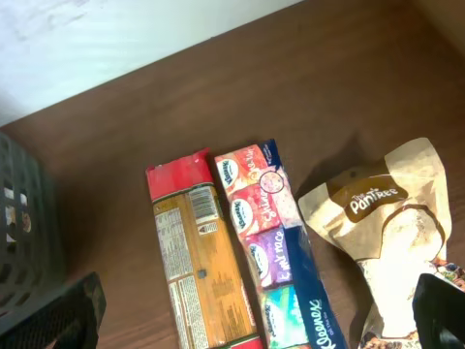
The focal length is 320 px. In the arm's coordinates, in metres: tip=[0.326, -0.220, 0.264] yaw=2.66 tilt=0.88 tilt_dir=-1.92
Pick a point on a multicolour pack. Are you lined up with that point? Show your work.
Multicolour pack: at (297, 315)
Spot straight below the gripper: (295, 310)
Error right in the picture ≈ 0.002 m
Error up in the picture ≈ -0.004 m
Picture right, in the arm's axes = (cos(yaw), sin(yaw)) = (cos(2.66), sin(2.66)) = (-0.886, 0.463)
Picture up, in the arm's axes = (-sin(yaw), cos(yaw)) = (-0.463, -0.886)
Move = error right × picture right + error up × picture up = 0.002 × (-0.886, 0.463) + (-0.004) × (-0.463, -0.886) = (0.000, 0.004) m
New position = tip + move = (0.326, -0.220) + (0.000, 0.004) = (0.326, -0.216) m
Distance to move = √(0.000² + 0.004²) = 0.004 m
Lined up (within 0.02 m)? 0.004 < 0.02, so yes
